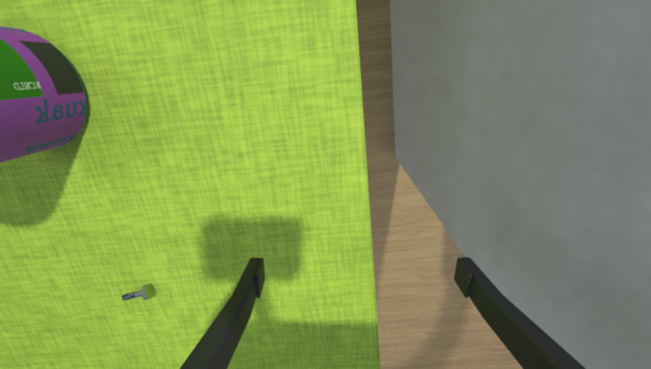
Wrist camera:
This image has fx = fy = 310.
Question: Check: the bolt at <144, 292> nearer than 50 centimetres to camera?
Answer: yes

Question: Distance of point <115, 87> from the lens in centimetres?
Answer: 20.3 centimetres

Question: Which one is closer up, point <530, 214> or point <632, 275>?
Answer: point <632, 275>

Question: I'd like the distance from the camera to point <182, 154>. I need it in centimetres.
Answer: 21.7 centimetres

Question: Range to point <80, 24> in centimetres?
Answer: 19.1 centimetres

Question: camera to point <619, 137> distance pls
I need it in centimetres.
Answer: 21.7 centimetres

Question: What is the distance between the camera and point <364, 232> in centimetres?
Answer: 23.5 centimetres

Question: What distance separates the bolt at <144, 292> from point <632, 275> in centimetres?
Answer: 35.7 centimetres

